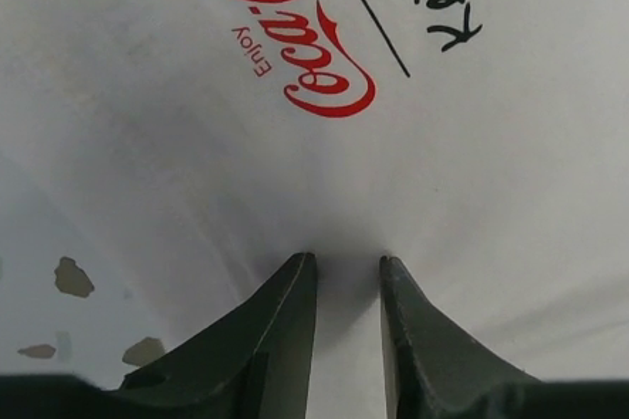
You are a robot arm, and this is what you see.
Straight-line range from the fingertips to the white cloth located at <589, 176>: 0.074 m.
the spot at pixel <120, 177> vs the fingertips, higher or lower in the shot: Higher.
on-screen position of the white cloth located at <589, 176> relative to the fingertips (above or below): Above.
